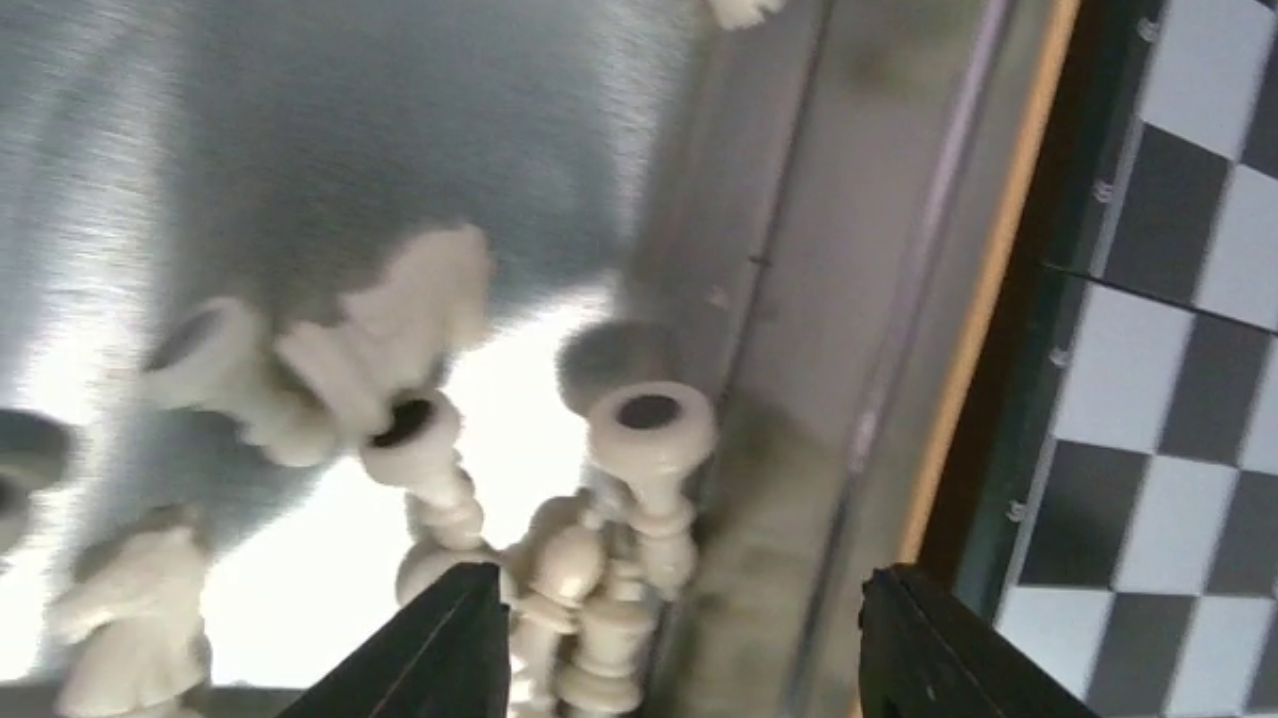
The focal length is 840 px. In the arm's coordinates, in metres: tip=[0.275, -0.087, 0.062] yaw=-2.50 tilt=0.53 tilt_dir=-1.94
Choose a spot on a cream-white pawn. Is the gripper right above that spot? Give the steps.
Cream-white pawn: at (650, 429)
Where the gripper would land: (561, 486)
Error right in the picture ≈ 0.008 m
Error up in the picture ≈ 0.013 m
Picture right, in the arm's axes = (cos(yaw), sin(yaw)) = (cos(-2.50), sin(-2.50)) = (-0.801, -0.598)
Picture up, in the arm's axes = (-sin(yaw), cos(yaw)) = (0.598, -0.801)
Move = error right × picture right + error up × picture up = 0.008 × (-0.801, -0.598) + 0.013 × (0.598, -0.801) = (0.001, -0.015) m
Goal = tip + move = (0.275, -0.087) + (0.001, -0.015) = (0.276, -0.102) m
Length of the move = √(0.001² + (-0.015)²) = 0.015 m
Lined up (within 0.02 m)? 0.015 < 0.02, so yes
